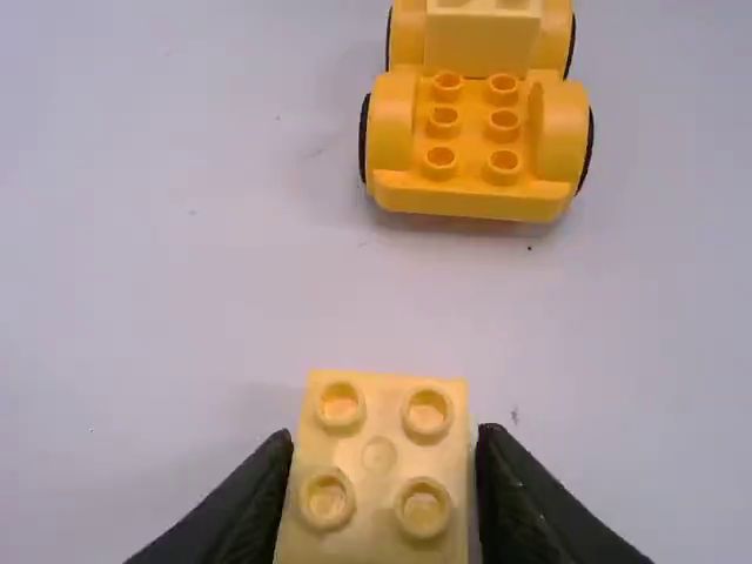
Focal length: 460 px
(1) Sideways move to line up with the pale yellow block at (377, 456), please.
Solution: 2 mm to the left, more or less.
